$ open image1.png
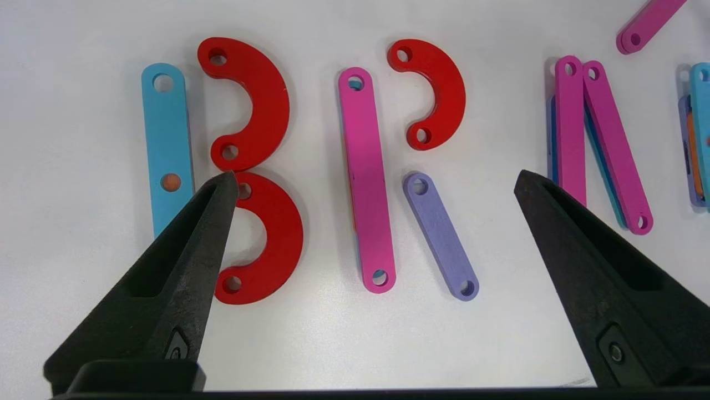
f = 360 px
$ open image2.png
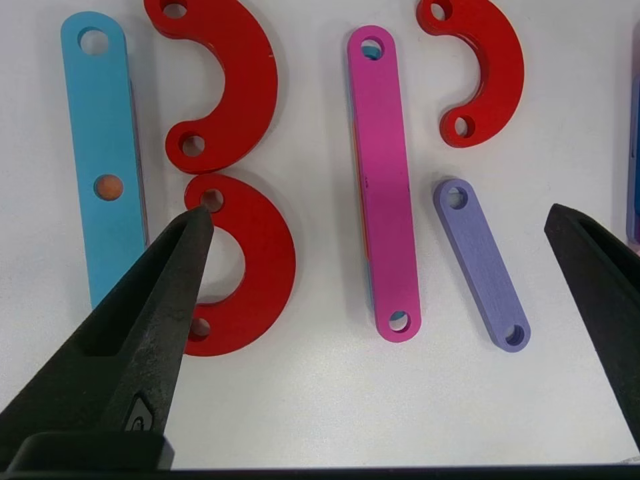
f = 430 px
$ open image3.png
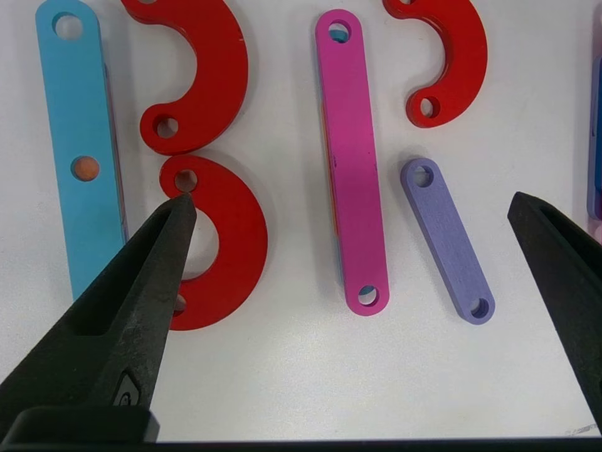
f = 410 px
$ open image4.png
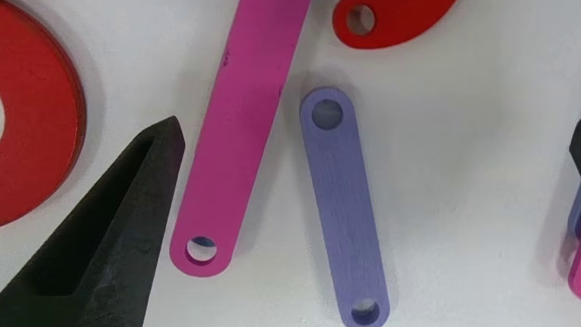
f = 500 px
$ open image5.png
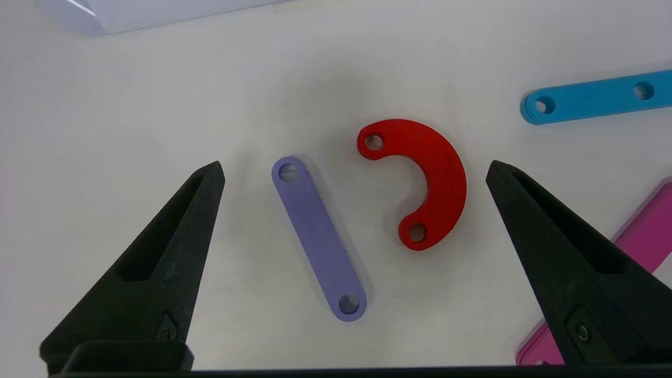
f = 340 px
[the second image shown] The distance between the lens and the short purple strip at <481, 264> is 19.1 cm.
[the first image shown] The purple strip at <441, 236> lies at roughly 22.2 cm from the camera.
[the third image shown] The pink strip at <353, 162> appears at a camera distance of 17.6 cm.
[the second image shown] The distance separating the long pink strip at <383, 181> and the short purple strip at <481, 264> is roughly 6.0 cm.
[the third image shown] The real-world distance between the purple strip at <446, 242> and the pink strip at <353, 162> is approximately 5.9 cm.
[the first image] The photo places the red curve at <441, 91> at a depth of 22.3 cm.
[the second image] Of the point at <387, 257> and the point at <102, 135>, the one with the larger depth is the point at <387, 257>.
